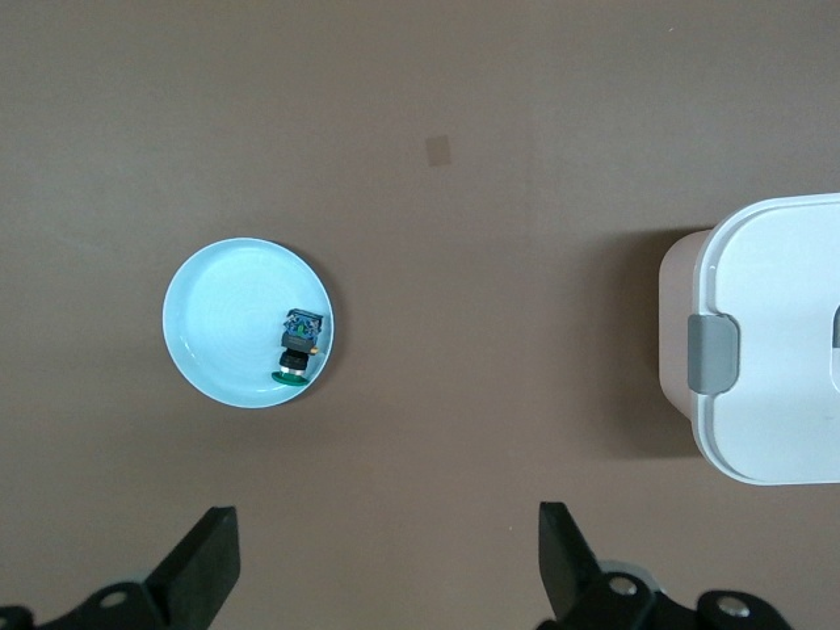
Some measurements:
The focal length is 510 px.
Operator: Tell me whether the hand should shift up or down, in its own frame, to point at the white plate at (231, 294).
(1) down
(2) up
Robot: (2) up
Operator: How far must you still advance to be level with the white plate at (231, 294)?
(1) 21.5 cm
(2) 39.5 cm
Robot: (2) 39.5 cm
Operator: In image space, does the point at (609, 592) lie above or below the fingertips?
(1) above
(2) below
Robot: (2) below
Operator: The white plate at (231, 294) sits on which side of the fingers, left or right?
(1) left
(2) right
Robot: (1) left
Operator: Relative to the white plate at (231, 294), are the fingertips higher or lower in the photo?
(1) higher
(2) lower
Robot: (2) lower
